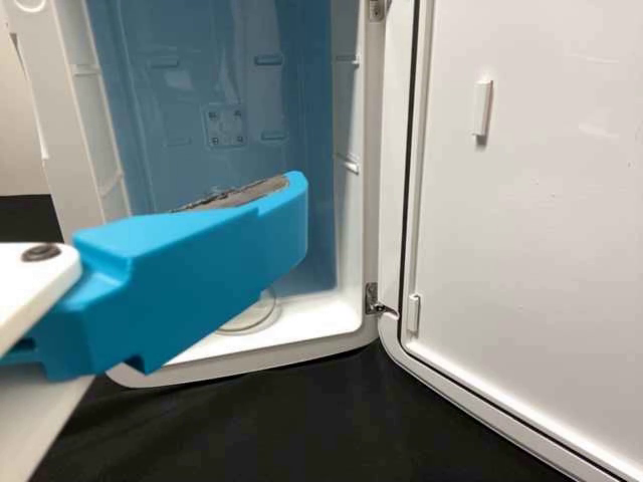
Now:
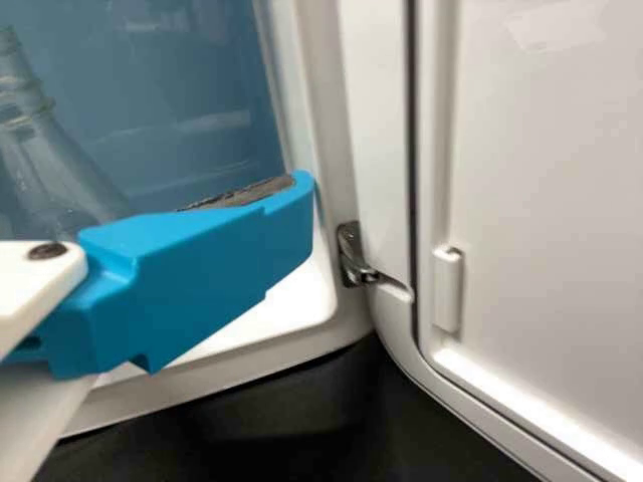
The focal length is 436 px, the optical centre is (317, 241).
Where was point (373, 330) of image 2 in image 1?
[378, 338]
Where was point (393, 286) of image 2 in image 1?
[390, 312]
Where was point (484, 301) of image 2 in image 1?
[428, 318]
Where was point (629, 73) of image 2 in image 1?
[465, 244]
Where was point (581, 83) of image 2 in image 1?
[454, 244]
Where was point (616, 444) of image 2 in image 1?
[473, 374]
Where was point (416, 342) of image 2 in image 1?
[399, 340]
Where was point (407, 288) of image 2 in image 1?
[396, 313]
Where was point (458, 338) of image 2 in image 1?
[417, 336]
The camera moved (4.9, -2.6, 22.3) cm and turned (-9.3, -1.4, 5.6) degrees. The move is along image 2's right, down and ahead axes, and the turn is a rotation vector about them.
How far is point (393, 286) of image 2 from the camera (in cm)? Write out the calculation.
In image 1: (390, 312)
Lens distortion: small
With the camera's turn undone = (390, 312) rotated by (9.3, 1.4, -5.6) degrees = (403, 233)
Disparity in y = 233 − 286 = -53 px
Pixels from centre = 233 − 241 = -8 px
Depth = (focal length × move down − pixels from centre × move ahead) / disparity = (436 × (-2.6) − (-8) × 22.3) / (-53) = (-1133.6 − (-178.4)) / (-53) = -955.2 / (-53) = 18.0 cm
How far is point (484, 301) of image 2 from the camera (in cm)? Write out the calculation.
In image 1: (428, 318)
Lens distortion: small
With the camera's turn undone = (428, 318) rotated by (9.3, 1.4, -5.6) degrees = (441, 235)
Disparity in y = 235 − 301 = -66 px
Pixels from centre = 235 − 241 = -6 px
Depth = (focal length × move down − pixels from centre × move ahead) / disparity = (436 × (-2.6) − (-6) × 22.3) / (-66) = (-1133.6 − (-133.8)) / (-66) = -999.8 / (-66) = 15.1 cm
